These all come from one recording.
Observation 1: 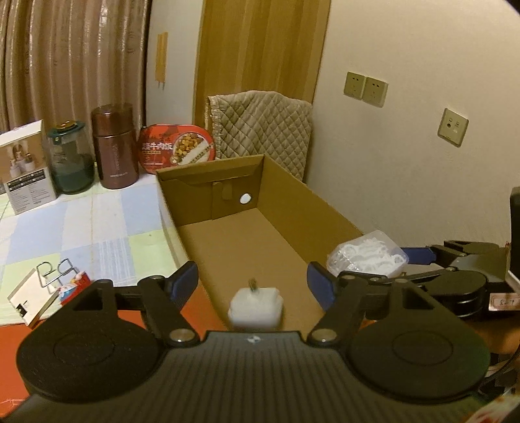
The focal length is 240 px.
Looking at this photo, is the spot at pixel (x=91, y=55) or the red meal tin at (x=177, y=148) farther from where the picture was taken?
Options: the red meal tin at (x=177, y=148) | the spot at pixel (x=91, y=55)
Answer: the spot at pixel (x=91, y=55)
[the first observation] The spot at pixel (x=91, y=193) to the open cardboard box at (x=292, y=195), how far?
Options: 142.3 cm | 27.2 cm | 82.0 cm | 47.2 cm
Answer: 47.2 cm
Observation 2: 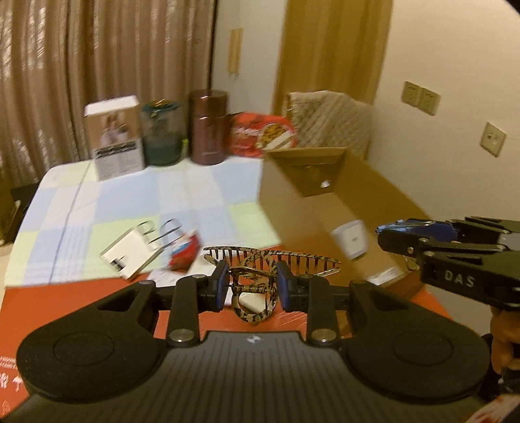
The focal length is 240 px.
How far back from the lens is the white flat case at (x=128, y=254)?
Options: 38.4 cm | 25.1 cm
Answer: 38.4 cm
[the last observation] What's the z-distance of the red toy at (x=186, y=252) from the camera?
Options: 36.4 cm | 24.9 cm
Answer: 36.4 cm
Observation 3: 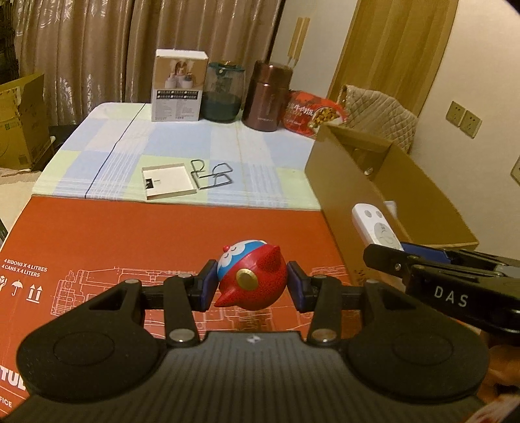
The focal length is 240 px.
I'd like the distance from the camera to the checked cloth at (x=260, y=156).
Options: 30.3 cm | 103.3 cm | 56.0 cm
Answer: 56.0 cm
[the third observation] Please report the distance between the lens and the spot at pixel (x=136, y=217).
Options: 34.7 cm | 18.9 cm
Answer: 34.7 cm
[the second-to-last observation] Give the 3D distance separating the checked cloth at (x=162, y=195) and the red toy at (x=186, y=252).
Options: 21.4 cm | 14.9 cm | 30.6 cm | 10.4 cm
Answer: 21.4 cm
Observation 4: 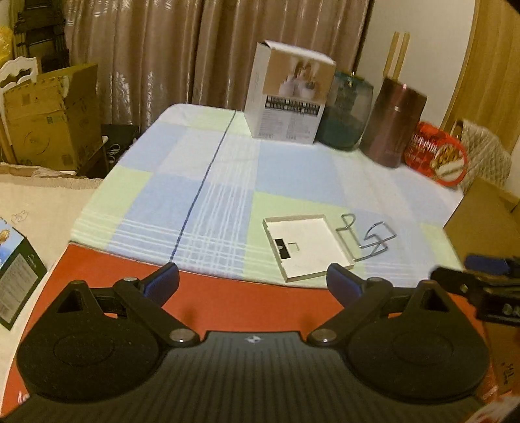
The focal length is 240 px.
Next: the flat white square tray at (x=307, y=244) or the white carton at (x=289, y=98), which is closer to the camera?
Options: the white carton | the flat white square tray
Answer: the flat white square tray
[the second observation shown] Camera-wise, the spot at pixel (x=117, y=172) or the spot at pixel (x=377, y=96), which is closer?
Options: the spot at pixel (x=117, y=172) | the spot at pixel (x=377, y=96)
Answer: the spot at pixel (x=117, y=172)
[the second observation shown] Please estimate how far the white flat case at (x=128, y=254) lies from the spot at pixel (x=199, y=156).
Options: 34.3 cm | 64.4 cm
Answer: 34.3 cm
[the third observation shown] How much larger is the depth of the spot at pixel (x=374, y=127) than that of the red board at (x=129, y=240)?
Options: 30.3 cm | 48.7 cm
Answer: 48.7 cm
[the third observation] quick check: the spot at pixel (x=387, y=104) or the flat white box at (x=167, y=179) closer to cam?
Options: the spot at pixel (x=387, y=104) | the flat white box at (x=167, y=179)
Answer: the flat white box at (x=167, y=179)
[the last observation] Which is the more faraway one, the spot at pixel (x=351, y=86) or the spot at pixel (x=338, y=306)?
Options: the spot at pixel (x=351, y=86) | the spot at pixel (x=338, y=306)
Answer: the spot at pixel (x=351, y=86)
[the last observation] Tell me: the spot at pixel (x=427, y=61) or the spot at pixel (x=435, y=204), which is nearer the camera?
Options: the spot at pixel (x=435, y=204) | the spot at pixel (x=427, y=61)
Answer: the spot at pixel (x=435, y=204)
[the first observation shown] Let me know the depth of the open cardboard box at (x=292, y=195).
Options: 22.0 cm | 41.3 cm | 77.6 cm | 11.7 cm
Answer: 41.3 cm
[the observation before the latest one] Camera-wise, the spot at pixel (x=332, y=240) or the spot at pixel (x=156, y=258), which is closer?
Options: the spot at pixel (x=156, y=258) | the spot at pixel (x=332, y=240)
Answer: the spot at pixel (x=156, y=258)
